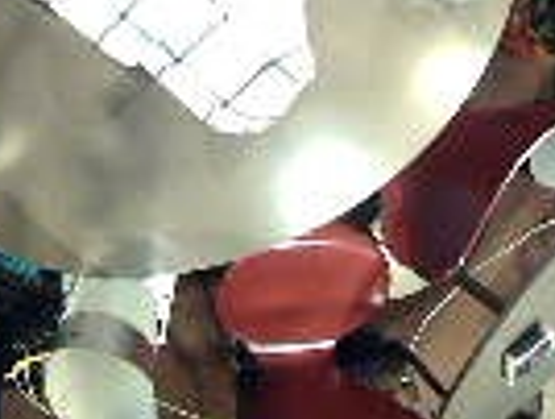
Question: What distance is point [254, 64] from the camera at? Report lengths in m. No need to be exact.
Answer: The distance between the lens and point [254, 64] is 0.25m.

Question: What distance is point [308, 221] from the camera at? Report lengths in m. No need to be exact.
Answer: The distance between the lens and point [308, 221] is 0.34m.

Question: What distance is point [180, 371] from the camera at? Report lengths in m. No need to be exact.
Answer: The distance between the lens and point [180, 371] is 1.46m.

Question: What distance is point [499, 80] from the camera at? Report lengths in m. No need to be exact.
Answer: The distance between the lens and point [499, 80] is 1.24m.

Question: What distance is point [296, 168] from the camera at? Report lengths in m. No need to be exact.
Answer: The distance between the lens and point [296, 168] is 0.31m.

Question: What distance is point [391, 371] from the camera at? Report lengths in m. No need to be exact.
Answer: The distance between the lens and point [391, 371] is 1.48m.

